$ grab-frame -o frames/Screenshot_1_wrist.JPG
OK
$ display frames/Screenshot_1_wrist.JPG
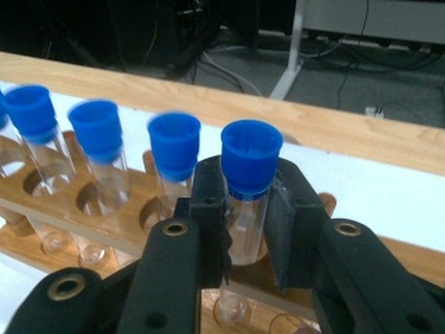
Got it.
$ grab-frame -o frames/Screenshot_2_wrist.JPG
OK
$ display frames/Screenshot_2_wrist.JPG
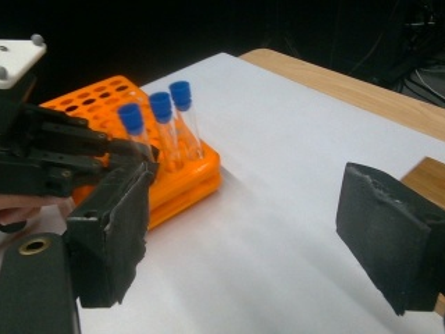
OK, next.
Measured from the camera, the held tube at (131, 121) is 21 cm away.
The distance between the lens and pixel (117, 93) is 38 cm.
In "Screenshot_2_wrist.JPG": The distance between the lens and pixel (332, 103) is 40 cm.
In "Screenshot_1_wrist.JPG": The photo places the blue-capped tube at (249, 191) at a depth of 7 cm.
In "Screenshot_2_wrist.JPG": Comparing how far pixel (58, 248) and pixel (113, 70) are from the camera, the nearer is pixel (58, 248).
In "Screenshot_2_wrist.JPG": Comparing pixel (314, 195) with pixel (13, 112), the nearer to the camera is pixel (13, 112).
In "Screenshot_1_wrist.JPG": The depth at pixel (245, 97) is 37 cm.
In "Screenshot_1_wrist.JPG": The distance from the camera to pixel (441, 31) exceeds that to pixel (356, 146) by 99 cm.
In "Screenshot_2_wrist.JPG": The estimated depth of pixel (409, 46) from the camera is 152 cm.
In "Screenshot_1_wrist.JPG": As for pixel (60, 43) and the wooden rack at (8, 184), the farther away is pixel (60, 43).
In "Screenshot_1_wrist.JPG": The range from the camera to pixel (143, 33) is 140 cm.
